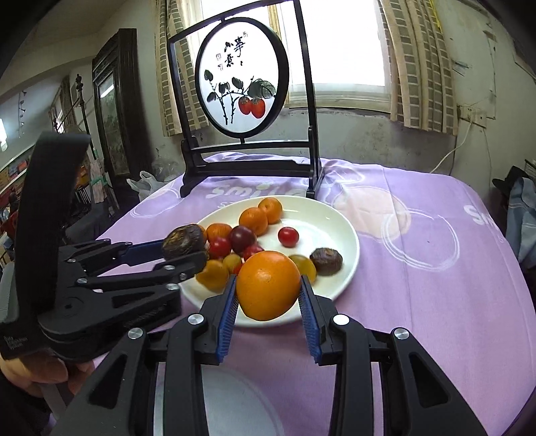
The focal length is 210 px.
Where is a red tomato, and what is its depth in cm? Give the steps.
Location: (289, 236)
Edges: (277, 237), (298, 237)
Apparent span = 298 - 277 = 21 px
Physical span ~ 3.0 cm
Depth = focal length * physical span / apparent span = 210 * 3.0 / 21 = 30.0 cm
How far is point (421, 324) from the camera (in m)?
0.168
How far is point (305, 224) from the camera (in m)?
0.336
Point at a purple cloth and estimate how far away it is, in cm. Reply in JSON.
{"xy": [438, 271], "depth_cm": 21.1}
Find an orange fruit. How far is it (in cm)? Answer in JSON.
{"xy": [268, 277], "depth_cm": 10.2}
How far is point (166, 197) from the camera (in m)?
0.515
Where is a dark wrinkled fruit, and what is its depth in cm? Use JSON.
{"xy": [326, 259], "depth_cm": 24.1}
